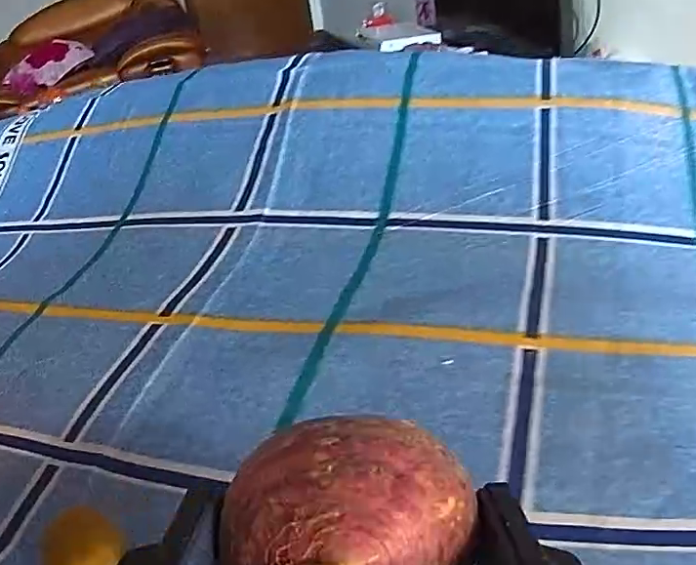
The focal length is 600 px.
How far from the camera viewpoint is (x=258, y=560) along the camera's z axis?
8.8 cm

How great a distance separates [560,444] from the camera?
0.172m

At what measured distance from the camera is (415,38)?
79.28 inches

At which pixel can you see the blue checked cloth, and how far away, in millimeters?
(535, 275), 245 millimeters

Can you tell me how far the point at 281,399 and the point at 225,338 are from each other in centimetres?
4.6

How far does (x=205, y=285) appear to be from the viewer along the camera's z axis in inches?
10.77

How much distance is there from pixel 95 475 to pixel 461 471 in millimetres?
138

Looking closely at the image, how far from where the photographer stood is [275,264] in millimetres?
280

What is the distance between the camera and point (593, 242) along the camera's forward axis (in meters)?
0.257

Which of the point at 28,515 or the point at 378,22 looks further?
the point at 378,22

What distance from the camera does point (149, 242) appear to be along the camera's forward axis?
31.4cm

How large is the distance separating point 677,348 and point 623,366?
0.98 inches

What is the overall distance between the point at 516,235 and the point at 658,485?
143 millimetres

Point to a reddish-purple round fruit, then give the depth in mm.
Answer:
(349, 534), 86 mm

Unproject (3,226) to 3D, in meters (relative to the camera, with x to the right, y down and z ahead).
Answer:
(-0.238, -0.044, 0.367)

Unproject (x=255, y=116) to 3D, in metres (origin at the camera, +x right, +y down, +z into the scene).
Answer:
(-0.055, -0.100, 0.348)

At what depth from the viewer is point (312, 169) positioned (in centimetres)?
31.9

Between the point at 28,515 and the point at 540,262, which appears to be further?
the point at 540,262

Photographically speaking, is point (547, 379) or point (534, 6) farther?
point (534, 6)
